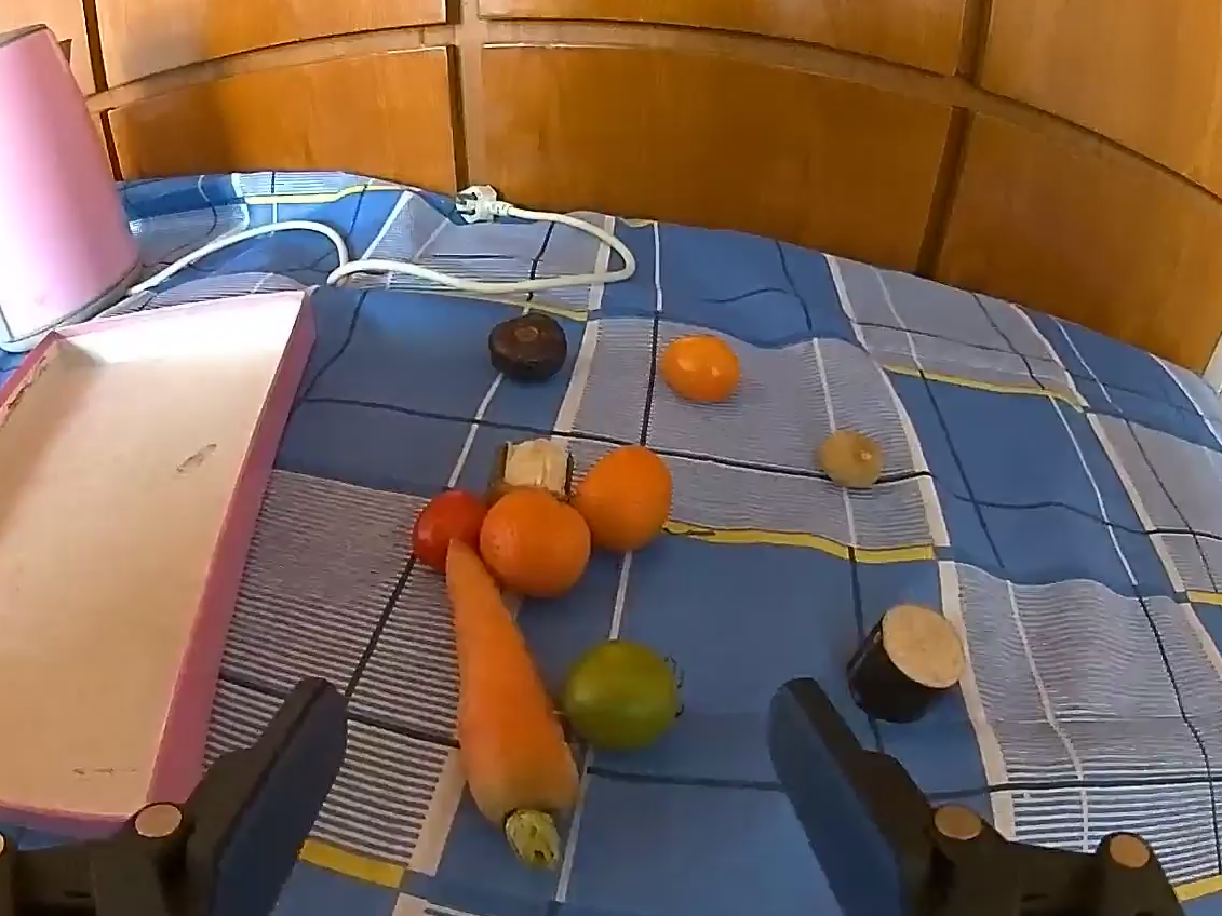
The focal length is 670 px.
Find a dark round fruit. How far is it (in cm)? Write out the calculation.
Pixel: (528, 345)
Edge pixels: (489, 356), (566, 340)
Apparent size = sqrt((566 - 489)**2 + (356 - 340)**2) = 79 px
Real size ~ 4.0 cm
Depth = focal length * real size / apparent size = 670 * 4.0 / 79 = 33.9 cm
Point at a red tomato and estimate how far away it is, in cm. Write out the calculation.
Pixel: (447, 528)
Edge pixels: (435, 569), (458, 489)
Apparent size = sqrt((458 - 435)**2 + (569 - 489)**2) = 83 px
Real size ~ 3.0 cm
Depth = focal length * real size / apparent size = 670 * 3.0 / 83 = 24.2 cm
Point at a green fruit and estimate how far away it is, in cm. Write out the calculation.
Pixel: (620, 694)
Edge pixels: (581, 655), (661, 735)
Apparent size = sqrt((661 - 581)**2 + (735 - 655)**2) = 113 px
Real size ~ 3.3 cm
Depth = focal length * real size / apparent size = 670 * 3.3 / 113 = 19.6 cm
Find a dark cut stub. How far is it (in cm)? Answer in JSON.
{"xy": [907, 661], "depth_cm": 18.3}
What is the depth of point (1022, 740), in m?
0.178
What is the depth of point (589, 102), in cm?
43.2
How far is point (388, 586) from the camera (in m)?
0.235
